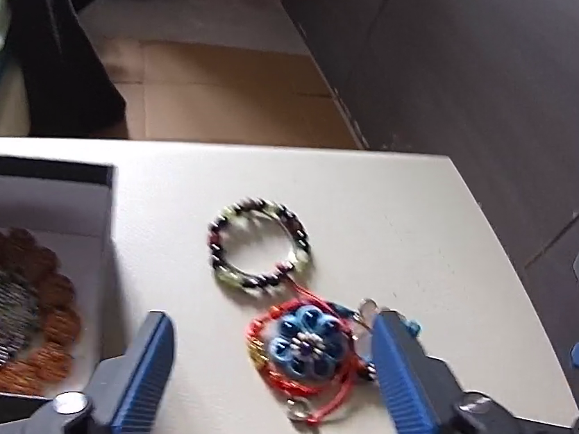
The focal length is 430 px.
If I'm looking through this camera, how far away is the blue flower at (307,348)? Use a full sentence.
The depth of the blue flower at (307,348) is 8.1 inches.
Planning a pinch grasp: is the blue flower at (307,348) narrower than the 3.1 inches finger gap?
yes
The black cardboard box at (64,200) is how far from the camera? Use a full sentence.
From the viewpoint of this photo, the black cardboard box at (64,200) is 7.7 inches away.
